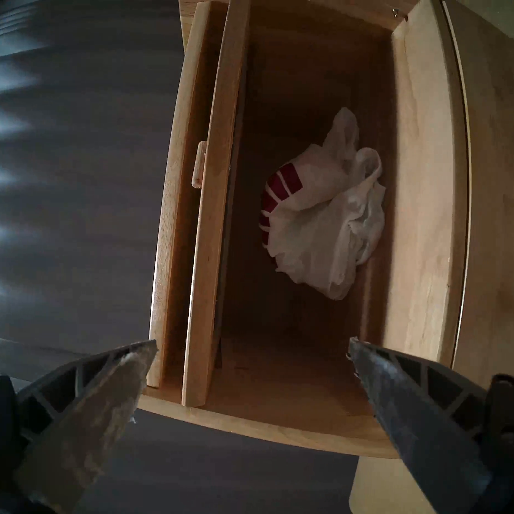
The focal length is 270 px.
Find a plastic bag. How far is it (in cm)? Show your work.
Pixel: (321, 219)
Opposite edges: (285, 272), (361, 149)
Apparent size = sqrt((361 - 285)^2 + (272 - 149)^2) = 145 px
Actual size: about 15.7 cm
Distance from the camera = focal length * actual size / apparent size = 270 * 15.7 / 145 = 29.2 cm
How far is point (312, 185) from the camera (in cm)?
30.3
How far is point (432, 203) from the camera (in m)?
0.185
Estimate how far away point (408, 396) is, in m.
0.071
